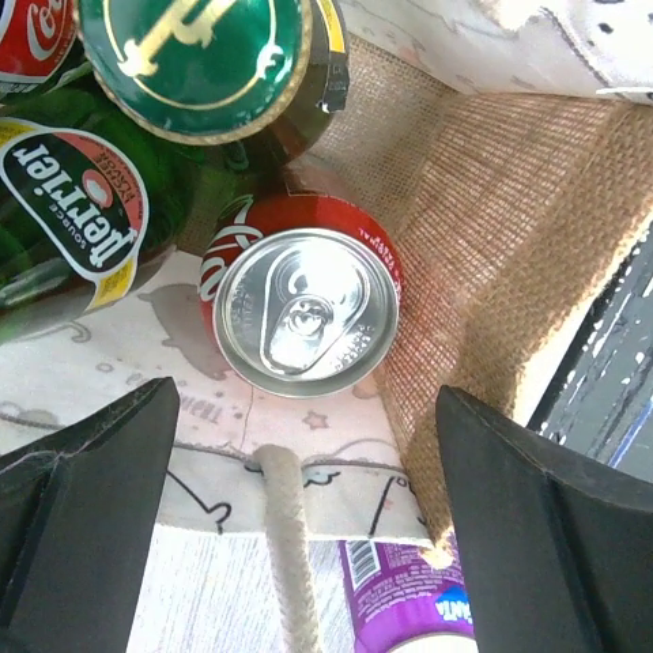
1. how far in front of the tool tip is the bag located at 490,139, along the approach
2.8 inches.
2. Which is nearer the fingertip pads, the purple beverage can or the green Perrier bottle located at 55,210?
The green Perrier bottle.
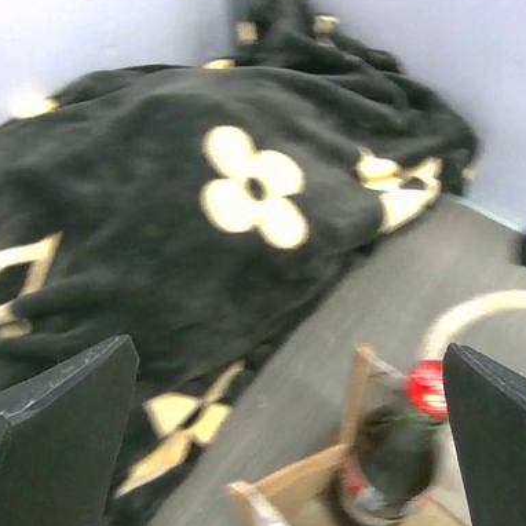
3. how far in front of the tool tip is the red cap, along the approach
1.6 inches.
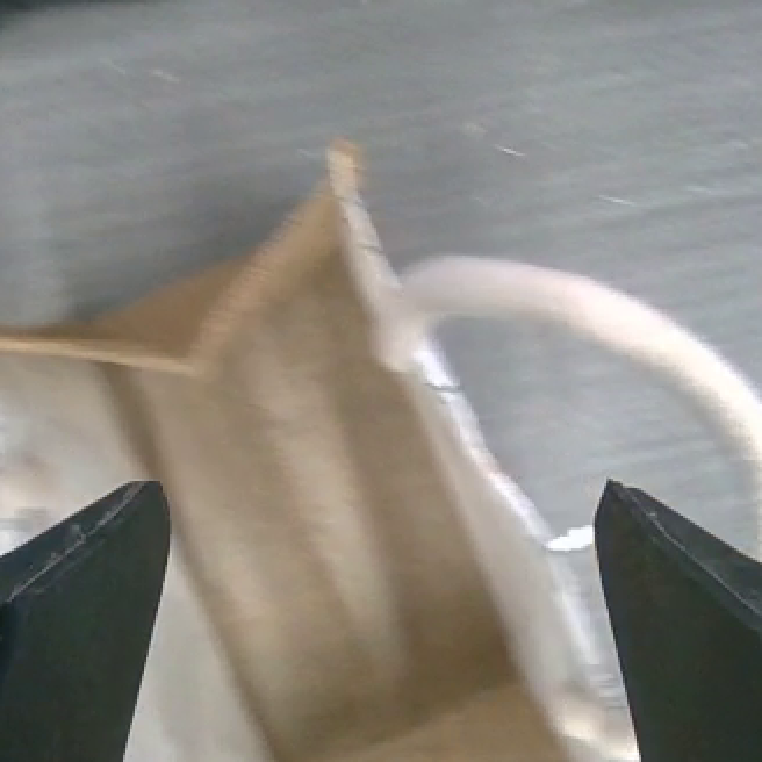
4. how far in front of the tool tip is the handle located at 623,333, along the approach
7.4 inches.
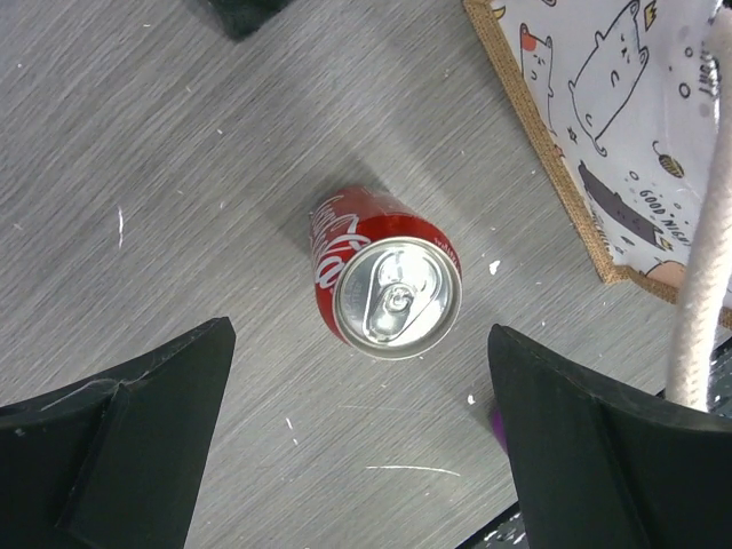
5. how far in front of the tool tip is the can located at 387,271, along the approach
1.3 inches.
